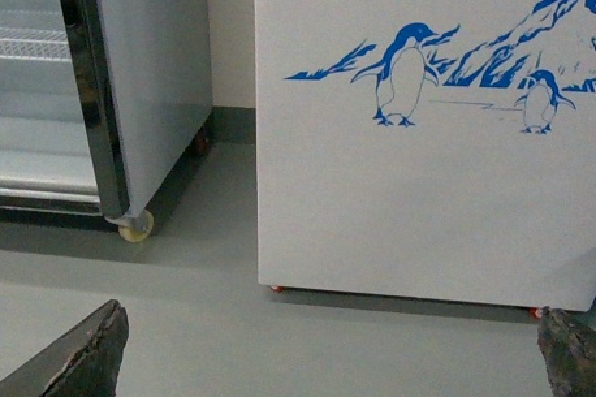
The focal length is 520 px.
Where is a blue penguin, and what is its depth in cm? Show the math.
Pixel: (404, 70)
Edge pixels: (373, 116), (428, 27)
Span in the image = √((428 - 373)² + (116 - 27)²) = 105 px
True span ≈ 11.8 cm
Distance = focal length × true span / span in the image = 520 × 11.8 / 105 = 58.4 cm
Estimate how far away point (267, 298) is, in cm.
87.2
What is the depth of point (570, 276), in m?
0.74
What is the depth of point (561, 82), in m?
0.59
